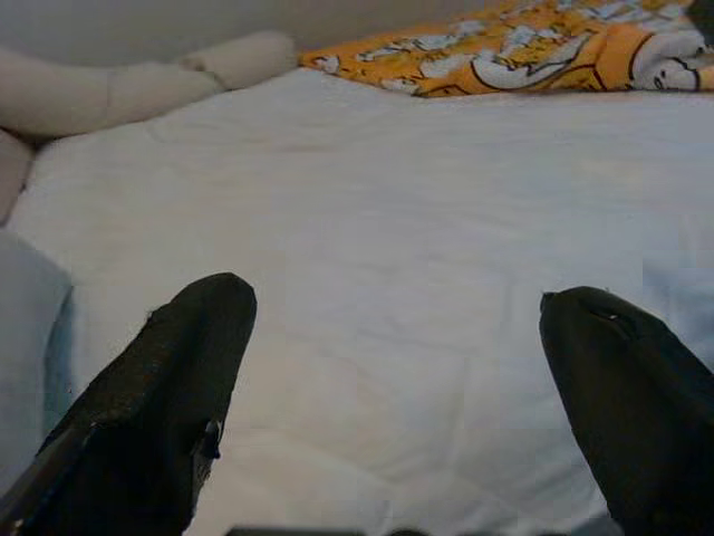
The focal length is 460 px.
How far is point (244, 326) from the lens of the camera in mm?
99

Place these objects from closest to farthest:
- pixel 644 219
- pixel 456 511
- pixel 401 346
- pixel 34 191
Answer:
1. pixel 456 511
2. pixel 401 346
3. pixel 644 219
4. pixel 34 191

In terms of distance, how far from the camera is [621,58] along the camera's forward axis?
27.34 inches

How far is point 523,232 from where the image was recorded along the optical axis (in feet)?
1.534

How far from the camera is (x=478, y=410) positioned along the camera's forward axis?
0.329m

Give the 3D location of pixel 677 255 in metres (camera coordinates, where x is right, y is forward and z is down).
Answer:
(0.291, 0.415, -0.011)

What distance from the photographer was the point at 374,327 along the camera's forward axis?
0.388 m

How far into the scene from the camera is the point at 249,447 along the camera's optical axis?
1.024ft

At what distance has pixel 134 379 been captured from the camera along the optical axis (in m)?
0.063

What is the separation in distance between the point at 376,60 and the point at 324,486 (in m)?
1.060

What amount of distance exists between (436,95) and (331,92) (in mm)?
262

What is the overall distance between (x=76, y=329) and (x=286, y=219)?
25.4 cm

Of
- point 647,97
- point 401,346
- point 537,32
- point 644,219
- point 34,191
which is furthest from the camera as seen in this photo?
point 537,32

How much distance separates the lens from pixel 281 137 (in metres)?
0.829

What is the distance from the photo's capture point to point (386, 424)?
32.0cm

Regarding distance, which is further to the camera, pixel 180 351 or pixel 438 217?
pixel 438 217

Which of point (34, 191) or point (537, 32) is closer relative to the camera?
point (34, 191)

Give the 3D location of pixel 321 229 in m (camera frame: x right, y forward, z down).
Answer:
(-0.046, 0.532, -0.044)

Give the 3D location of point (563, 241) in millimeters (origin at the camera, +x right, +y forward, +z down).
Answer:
(200, 447, -25)

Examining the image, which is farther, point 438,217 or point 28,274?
point 438,217

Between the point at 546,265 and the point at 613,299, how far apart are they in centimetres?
36.1

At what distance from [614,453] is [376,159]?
634 mm

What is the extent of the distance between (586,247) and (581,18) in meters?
0.898
